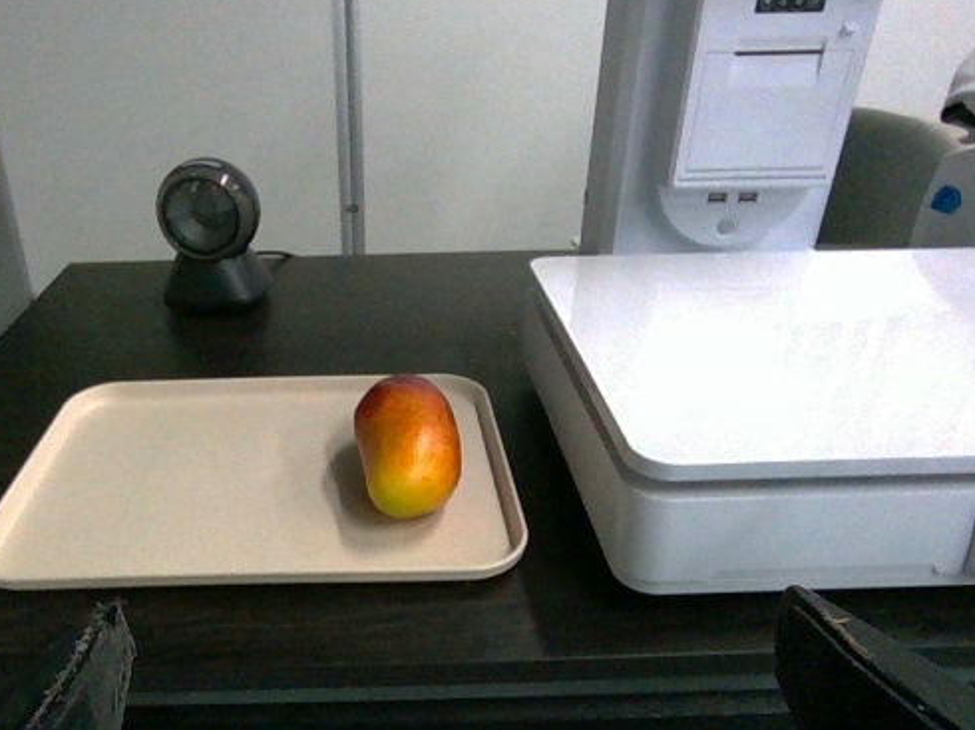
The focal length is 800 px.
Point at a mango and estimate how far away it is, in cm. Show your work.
Pixel: (408, 448)
Edges: (361, 457), (460, 436)
Apparent span = √((460 - 361)² + (457 - 436)²) = 101 px
True span ≈ 5.7 cm
Distance = focal length · true span / apparent span = 800 · 5.7 / 101 = 45.1 cm
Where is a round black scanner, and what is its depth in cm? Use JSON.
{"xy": [211, 235], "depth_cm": 71.9}
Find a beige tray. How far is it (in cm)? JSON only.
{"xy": [180, 496], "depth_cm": 48.5}
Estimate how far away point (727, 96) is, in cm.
56.8
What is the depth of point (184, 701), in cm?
37.7
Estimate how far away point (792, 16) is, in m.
0.545
